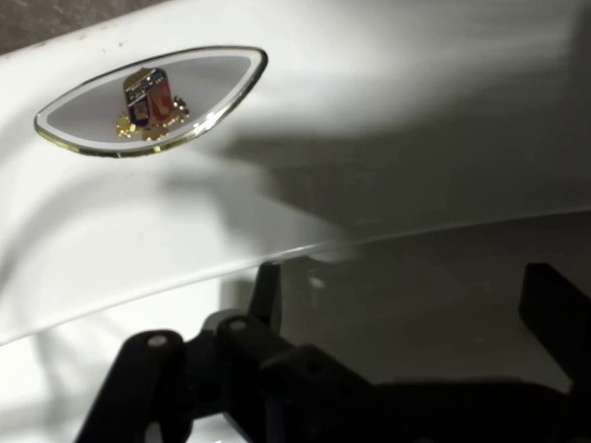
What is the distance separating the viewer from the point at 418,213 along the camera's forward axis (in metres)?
0.17

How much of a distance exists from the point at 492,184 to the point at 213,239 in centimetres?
10.5

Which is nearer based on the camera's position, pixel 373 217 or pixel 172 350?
pixel 172 350

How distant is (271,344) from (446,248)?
0.09 m

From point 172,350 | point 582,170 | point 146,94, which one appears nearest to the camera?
point 172,350

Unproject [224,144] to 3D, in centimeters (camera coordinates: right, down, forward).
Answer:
(-2.7, -3.0, 17.6)

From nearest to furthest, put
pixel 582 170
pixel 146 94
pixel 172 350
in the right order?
pixel 172 350, pixel 582 170, pixel 146 94

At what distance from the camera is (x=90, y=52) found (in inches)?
7.40

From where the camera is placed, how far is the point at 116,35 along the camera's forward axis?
7.38 inches

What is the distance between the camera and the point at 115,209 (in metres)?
0.18

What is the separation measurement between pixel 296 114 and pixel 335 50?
0.095 feet

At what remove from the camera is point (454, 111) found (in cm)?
16.7

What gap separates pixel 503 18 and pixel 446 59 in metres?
0.03

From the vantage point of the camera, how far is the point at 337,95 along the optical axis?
0.17m

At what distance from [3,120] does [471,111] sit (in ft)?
0.61

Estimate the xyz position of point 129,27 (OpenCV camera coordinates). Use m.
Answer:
(-0.067, -0.078, 0.187)

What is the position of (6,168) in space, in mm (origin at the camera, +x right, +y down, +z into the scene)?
(-116, -21, 188)

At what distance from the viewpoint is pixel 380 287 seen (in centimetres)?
17.3

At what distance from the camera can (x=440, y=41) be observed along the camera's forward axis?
0.17 meters

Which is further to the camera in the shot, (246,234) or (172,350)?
(246,234)

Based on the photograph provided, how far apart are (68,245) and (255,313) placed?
0.10m

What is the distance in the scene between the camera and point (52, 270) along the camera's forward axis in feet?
0.59
